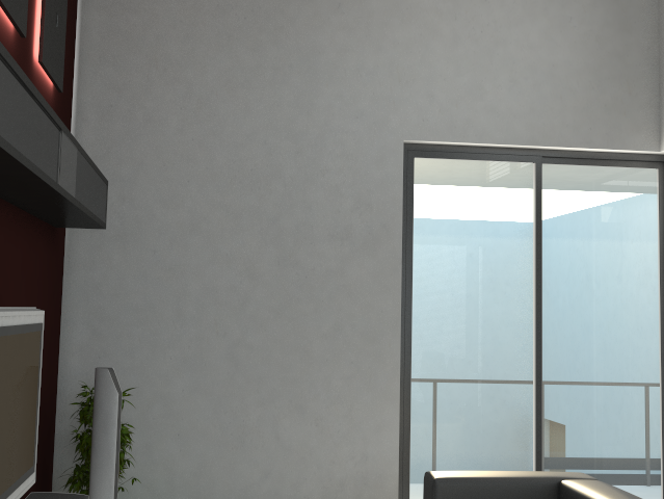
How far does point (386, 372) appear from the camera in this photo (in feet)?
20.5

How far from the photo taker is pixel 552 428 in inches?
256

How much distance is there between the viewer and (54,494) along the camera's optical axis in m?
4.80

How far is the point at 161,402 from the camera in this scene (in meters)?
6.02

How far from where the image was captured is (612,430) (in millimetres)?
6556

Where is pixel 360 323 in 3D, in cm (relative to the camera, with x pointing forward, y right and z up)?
(623, 19, -50)

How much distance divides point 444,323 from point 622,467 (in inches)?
63.2

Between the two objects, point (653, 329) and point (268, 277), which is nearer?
point (268, 277)

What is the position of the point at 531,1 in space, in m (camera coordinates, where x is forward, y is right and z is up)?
(6.54, 1.42, 1.76)

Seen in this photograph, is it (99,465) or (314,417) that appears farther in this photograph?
(314,417)

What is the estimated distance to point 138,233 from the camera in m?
6.07

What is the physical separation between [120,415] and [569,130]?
363 cm

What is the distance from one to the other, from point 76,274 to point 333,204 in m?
1.77

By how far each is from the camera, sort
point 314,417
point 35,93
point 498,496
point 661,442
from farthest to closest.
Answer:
point 661,442
point 314,417
point 498,496
point 35,93

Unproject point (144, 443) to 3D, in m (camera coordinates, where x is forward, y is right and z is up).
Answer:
(5.99, -1.21, -1.26)

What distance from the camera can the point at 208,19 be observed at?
20.4ft

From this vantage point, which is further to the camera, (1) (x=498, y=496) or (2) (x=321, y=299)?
(2) (x=321, y=299)

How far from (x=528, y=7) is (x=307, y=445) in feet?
11.2

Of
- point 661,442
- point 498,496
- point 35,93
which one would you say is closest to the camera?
point 35,93

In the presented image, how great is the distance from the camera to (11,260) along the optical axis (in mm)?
4389

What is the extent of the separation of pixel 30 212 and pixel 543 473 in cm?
306

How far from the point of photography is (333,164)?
627 centimetres

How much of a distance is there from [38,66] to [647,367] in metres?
4.56
